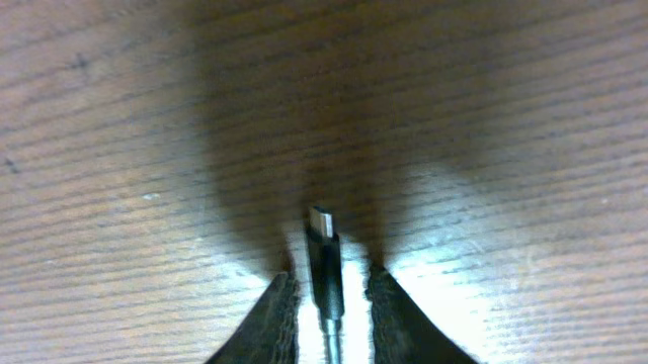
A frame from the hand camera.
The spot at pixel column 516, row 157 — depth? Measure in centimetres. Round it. approx. 8 centimetres
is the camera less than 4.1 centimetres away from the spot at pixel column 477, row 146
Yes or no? no
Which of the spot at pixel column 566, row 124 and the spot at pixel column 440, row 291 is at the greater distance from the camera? the spot at pixel column 440, row 291
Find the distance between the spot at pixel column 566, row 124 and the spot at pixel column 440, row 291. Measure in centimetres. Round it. approx. 5 centimetres
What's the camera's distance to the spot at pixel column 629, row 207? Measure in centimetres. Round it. approx. 8 centimetres
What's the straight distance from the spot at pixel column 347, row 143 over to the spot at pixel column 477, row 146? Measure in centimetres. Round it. approx. 3 centimetres
